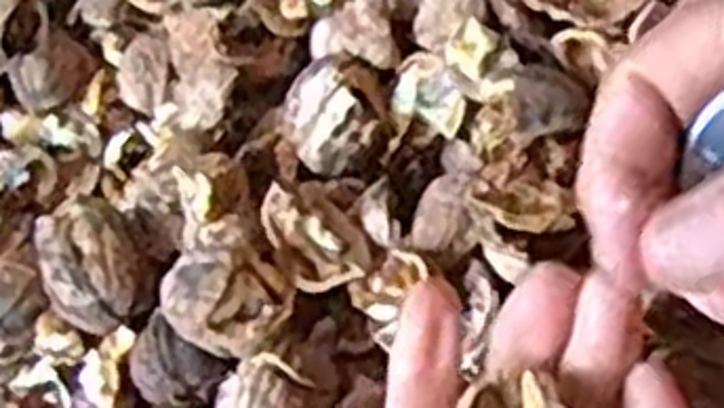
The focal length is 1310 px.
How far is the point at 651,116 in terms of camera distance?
0.805 ft

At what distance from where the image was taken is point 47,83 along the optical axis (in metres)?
0.437

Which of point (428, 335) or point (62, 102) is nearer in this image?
point (428, 335)

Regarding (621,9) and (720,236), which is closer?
(720,236)

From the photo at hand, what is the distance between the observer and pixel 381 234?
0.355 meters

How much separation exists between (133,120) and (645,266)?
235 millimetres

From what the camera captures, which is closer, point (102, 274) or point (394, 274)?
point (394, 274)

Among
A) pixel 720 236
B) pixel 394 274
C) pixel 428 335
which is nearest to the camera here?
pixel 720 236

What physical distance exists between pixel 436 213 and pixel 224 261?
0.194 feet

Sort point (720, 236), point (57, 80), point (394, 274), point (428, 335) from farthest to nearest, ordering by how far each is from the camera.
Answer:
1. point (57, 80)
2. point (394, 274)
3. point (428, 335)
4. point (720, 236)

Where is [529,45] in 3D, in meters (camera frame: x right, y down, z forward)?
(0.045, -0.043, 0.361)

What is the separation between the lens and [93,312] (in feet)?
1.228

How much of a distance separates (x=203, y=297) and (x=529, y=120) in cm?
9.4

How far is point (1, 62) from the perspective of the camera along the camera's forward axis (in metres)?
0.432

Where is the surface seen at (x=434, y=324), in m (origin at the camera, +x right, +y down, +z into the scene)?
(0.016, 0.027, 0.293)

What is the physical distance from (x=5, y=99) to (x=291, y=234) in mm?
149

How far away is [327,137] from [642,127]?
142mm

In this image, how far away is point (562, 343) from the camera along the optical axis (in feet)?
0.948

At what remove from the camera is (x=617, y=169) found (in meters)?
0.245

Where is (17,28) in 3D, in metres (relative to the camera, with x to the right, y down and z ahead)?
(-0.115, -0.059, 0.435)

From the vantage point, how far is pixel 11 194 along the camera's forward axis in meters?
0.424

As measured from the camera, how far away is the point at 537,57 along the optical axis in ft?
1.186

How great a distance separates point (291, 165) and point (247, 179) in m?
0.016
